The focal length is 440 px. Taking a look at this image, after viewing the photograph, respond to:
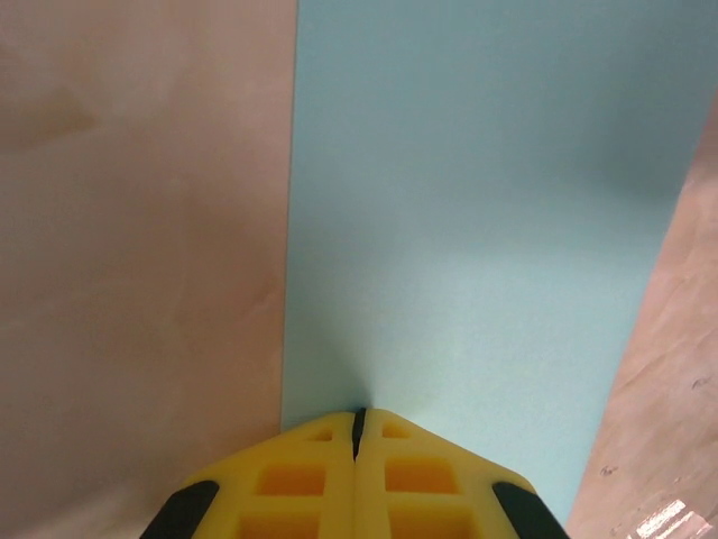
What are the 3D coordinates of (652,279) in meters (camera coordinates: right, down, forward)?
(0.087, 0.002, 0.127)

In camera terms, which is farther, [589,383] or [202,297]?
[589,383]

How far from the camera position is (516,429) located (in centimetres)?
12.4

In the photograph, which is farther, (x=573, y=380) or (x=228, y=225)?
(x=573, y=380)

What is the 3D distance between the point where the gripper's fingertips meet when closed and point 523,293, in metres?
0.050

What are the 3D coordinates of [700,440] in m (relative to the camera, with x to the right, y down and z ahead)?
(0.162, 0.078, 0.203)

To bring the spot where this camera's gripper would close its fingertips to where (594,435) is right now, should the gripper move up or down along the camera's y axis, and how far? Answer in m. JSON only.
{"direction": "down", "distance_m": 0.021}

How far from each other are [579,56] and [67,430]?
109mm

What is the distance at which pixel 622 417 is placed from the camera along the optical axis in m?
0.154

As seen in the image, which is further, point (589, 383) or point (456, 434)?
point (589, 383)

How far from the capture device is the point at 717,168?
0.393 ft

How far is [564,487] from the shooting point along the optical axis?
15.6 cm

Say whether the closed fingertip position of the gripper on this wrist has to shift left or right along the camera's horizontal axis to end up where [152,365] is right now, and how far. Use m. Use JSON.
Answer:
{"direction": "left", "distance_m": 0.032}

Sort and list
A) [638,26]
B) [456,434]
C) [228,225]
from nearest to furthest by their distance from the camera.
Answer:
[228,225]
[638,26]
[456,434]

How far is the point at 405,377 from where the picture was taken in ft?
0.311

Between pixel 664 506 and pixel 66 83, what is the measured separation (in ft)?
0.948

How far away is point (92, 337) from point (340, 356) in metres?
0.042

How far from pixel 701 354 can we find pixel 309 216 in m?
0.173

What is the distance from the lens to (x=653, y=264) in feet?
0.407

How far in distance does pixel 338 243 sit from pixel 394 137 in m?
0.020

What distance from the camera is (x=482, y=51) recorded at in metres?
0.073

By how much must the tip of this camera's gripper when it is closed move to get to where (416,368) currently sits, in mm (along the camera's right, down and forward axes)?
(13, -14, 2)

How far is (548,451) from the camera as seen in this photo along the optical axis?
139 mm

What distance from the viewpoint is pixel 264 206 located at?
67 millimetres

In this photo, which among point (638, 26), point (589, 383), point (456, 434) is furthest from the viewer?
point (589, 383)

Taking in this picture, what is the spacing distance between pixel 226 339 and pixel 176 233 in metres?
0.020

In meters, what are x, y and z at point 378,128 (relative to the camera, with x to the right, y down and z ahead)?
(0.004, -0.023, 0.070)
